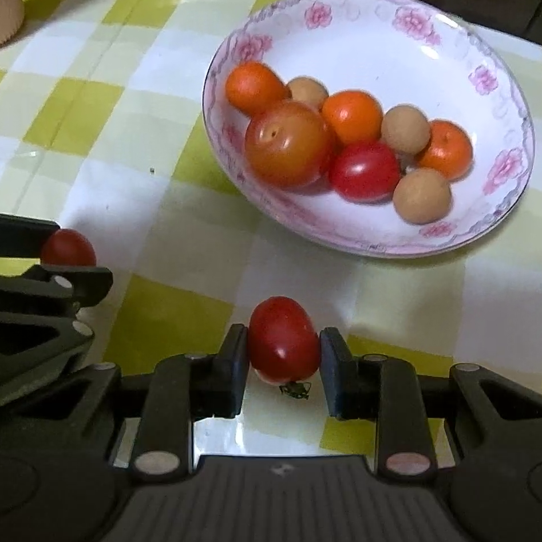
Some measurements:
**Question:** If the camera can't move and both are equally far away, which of the flowered white bowl @ column 397, row 48 or the large tomato @ column 289, row 143 would need a more wide-angle setting to fill the picture?
(A) the large tomato
(B) the flowered white bowl
**Answer:** (B)

**Question:** To move the flowered white bowl @ column 397, row 48 closer to the middle of the picture, which way would it have to go, left or right?
(A) right
(B) left
**Answer:** (B)

